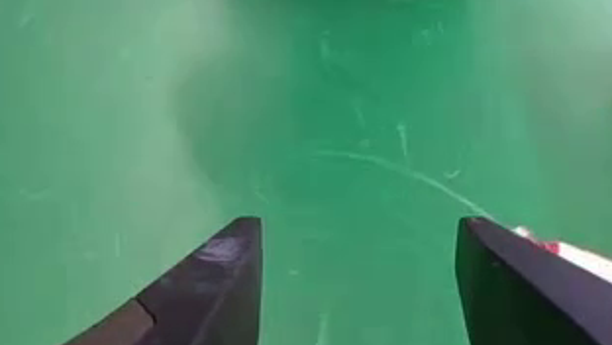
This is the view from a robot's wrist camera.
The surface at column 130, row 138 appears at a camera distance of 10.1 in.
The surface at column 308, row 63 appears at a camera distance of 11.2 in.
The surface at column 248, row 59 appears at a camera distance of 11.2 in.
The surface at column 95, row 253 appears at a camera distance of 8.9 in.
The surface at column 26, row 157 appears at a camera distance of 9.8 in.
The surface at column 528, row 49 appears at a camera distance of 11.7 in.
